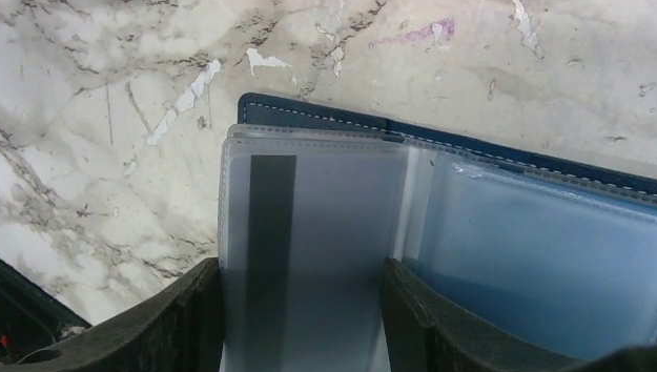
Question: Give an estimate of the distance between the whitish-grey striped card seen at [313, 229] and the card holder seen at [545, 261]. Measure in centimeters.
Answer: ~6 centimeters.

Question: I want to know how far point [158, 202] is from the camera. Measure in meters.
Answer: ~0.21 meters.

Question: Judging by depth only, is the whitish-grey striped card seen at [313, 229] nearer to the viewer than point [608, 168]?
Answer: No.

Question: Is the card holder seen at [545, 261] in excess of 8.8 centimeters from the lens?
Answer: Yes.

